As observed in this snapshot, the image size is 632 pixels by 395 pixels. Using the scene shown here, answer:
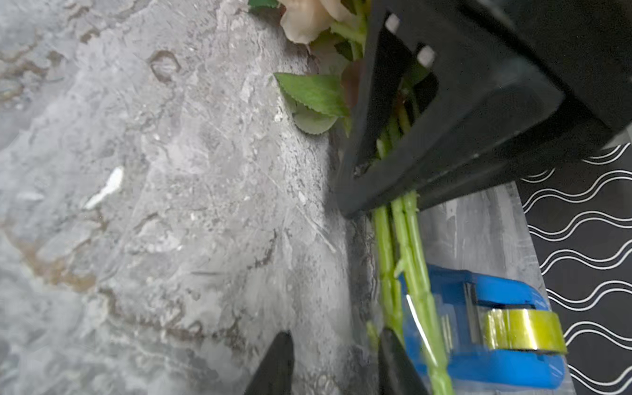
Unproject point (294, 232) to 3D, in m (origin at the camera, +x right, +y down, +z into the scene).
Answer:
(-0.010, 0.014, 0.146)

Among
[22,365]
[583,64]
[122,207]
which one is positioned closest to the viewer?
[583,64]

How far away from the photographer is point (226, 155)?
0.438ft

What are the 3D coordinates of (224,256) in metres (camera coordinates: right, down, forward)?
(-0.034, 0.020, 0.122)

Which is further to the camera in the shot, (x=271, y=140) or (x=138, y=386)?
(x=271, y=140)

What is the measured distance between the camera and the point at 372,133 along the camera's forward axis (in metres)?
0.122

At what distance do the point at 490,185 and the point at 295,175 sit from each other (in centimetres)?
8.6

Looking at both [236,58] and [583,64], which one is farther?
[236,58]

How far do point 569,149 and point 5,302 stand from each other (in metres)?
0.156

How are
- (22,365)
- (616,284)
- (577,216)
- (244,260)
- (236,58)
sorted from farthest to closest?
(577,216) → (616,284) → (236,58) → (244,260) → (22,365)

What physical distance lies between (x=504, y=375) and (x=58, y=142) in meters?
0.214

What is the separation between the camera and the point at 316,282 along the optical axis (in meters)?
0.147

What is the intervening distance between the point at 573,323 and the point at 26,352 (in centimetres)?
50.9

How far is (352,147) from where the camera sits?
0.124 m

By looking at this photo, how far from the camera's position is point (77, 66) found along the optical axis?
10.6 cm

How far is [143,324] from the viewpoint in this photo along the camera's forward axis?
0.101 metres

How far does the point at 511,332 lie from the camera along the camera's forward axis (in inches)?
6.72

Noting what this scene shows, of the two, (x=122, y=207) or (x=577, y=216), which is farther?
(x=577, y=216)

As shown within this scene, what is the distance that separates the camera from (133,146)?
111 millimetres

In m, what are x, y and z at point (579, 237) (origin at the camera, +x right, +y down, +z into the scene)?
(0.346, 0.049, 0.396)

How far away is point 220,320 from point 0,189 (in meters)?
0.070

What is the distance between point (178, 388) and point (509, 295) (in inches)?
6.94

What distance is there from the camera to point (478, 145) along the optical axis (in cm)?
8.0
